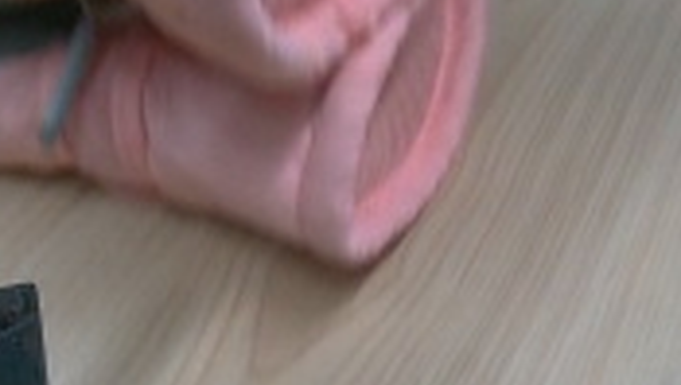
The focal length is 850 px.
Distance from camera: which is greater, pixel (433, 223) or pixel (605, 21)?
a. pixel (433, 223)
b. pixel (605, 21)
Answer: b
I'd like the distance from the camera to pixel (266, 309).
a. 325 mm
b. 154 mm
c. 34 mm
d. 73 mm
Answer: b
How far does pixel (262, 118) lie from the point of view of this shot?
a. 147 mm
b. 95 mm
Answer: a
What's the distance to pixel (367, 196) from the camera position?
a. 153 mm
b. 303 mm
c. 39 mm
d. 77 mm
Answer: a
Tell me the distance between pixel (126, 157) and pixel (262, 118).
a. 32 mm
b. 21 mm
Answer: a
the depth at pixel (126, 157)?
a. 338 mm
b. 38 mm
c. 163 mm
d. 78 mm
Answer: c
